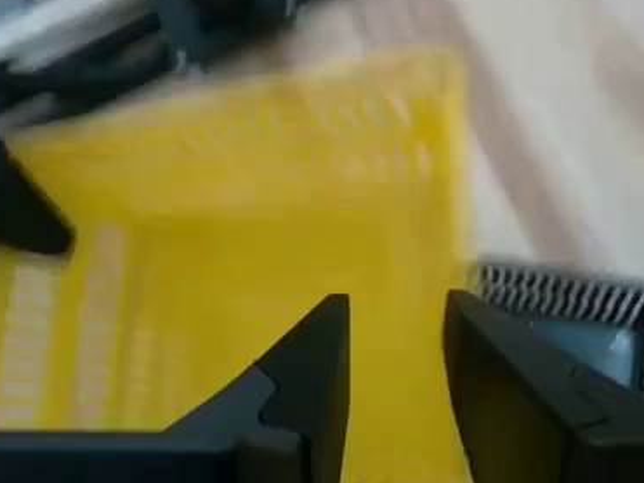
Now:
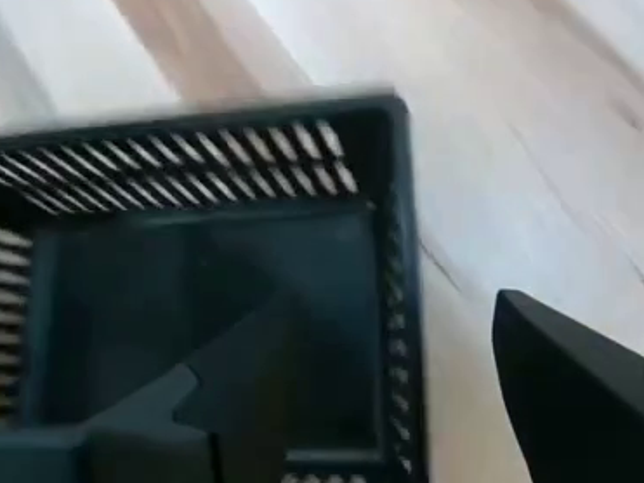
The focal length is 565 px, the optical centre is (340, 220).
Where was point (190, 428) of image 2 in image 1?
on the gripper
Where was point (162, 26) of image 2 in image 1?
[516, 194]
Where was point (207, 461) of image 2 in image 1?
on the gripper
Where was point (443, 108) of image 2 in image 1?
out of view
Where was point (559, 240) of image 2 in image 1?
out of view
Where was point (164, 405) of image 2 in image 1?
on the gripper
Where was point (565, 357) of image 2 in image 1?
on the gripper
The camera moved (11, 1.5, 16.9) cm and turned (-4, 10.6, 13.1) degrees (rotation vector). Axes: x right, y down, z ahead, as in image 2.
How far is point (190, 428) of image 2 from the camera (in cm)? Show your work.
Same point in image 1: it moves with the camera, so can't triangulate
Estimated depth: about 5.7 cm
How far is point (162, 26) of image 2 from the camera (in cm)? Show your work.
Same point in image 1: (516, 194)
Lens distortion: small
Without the rotation = (516, 194) rotated by (4, -10.6, -13.1) degrees = (394, 130)
Disparity in x = 394 - 162 = 232 px
Pixels from centre = 394 - 340 = 54 px
Depth = (focal length * move right - pixels from centre * move ahead) / disparity = (565 * 11 - 54 * 16.9) / 232 = (6215 - 912.6) / 232 = 5302.4 / 232 = 22.9 cm
